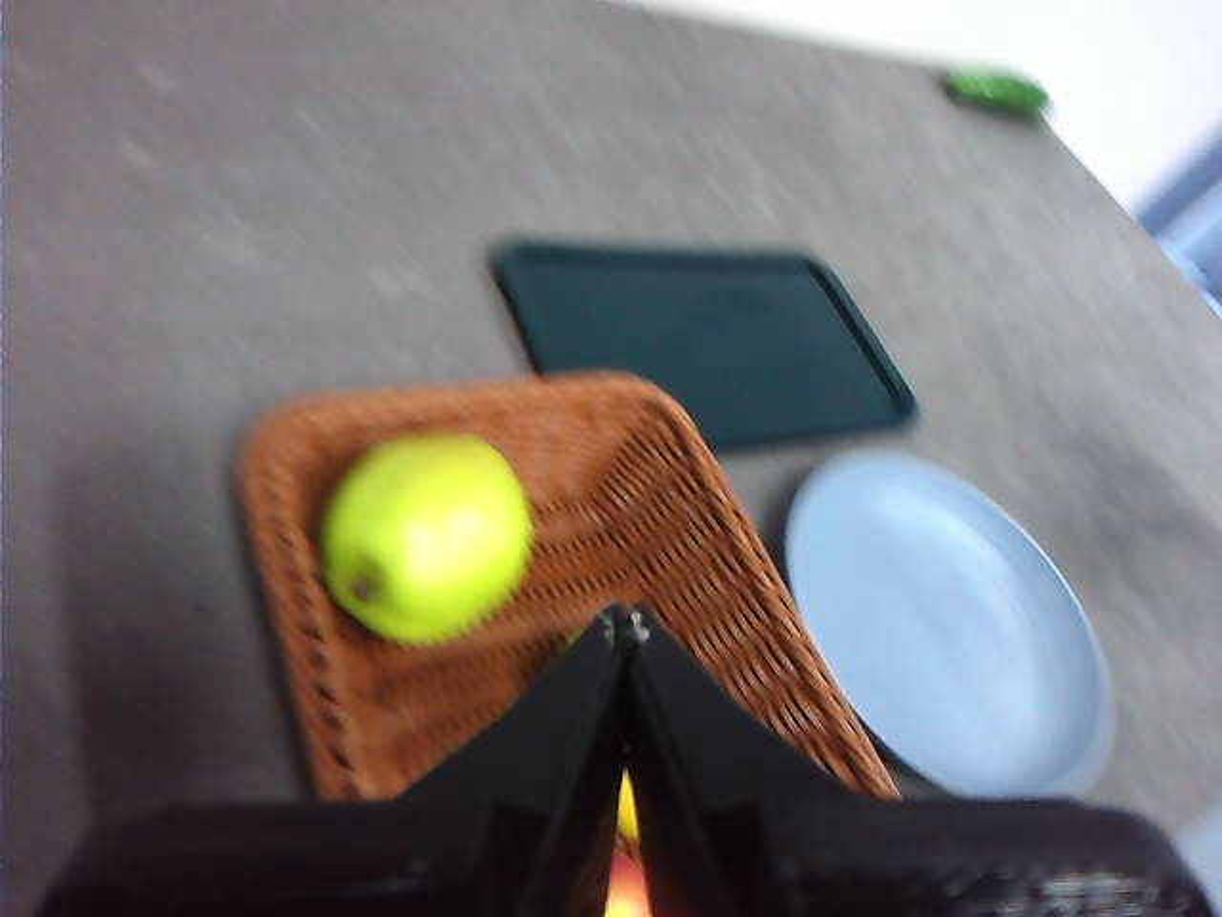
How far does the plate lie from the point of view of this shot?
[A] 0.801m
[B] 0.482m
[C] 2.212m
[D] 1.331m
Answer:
[B] 0.482m
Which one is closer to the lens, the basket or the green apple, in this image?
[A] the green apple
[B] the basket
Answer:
[A] the green apple
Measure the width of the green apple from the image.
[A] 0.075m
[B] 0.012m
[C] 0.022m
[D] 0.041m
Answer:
[A] 0.075m
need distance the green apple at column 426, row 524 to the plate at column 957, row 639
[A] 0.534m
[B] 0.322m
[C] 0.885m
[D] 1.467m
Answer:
[B] 0.322m
